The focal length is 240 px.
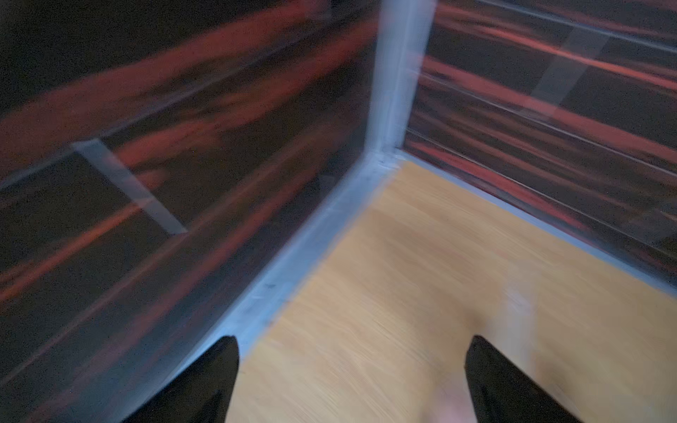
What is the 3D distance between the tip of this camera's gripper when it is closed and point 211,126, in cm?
21.3

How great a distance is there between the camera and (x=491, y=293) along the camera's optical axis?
368 millimetres

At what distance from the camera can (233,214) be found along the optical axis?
287 mm

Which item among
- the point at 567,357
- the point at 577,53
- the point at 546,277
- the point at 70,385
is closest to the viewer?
the point at 70,385

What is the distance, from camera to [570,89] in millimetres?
298

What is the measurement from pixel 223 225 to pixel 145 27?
18.1 cm

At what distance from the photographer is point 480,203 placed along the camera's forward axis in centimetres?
46.7

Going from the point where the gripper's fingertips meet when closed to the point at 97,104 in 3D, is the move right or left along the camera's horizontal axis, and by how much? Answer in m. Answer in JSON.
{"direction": "left", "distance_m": 0.158}

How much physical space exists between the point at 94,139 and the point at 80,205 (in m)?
0.047

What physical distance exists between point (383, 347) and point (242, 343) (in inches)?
7.58

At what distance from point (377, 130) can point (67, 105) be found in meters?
0.426

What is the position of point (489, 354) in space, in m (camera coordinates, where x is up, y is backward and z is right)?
(-0.046, -0.083, 0.051)

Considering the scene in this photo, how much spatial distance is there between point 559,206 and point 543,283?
0.411 feet

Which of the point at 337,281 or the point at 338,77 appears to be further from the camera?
the point at 337,281

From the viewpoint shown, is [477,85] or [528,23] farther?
[477,85]

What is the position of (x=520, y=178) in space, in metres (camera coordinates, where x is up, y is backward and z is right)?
(0.057, -0.406, 0.301)

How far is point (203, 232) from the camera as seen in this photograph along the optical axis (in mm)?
264

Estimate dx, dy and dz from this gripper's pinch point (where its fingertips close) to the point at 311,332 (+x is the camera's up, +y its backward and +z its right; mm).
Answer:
(-105, -236, -47)

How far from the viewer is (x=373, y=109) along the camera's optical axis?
1.470ft

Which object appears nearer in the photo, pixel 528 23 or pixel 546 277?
pixel 528 23

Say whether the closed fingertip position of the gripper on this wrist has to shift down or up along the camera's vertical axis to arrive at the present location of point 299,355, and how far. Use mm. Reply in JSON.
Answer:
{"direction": "down", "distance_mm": 127}

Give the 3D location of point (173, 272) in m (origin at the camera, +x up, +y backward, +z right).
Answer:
(-0.060, -0.256, -0.186)

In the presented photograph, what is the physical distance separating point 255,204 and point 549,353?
17.43 inches

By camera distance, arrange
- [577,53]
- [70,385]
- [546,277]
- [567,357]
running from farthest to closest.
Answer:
[546,277] → [567,357] → [577,53] → [70,385]

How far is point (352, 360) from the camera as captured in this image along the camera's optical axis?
1.031 feet

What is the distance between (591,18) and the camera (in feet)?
0.825

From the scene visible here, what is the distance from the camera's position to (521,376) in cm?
7.3
